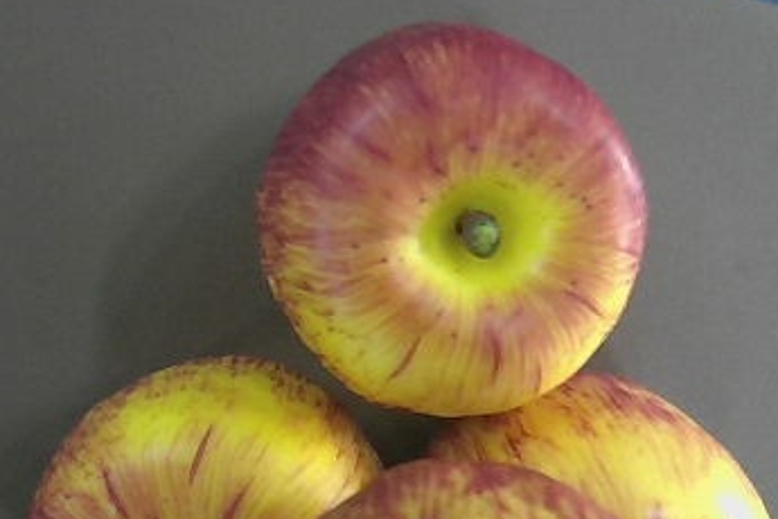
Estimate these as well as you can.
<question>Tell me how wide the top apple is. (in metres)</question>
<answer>Maybe 0.065m.</answer>
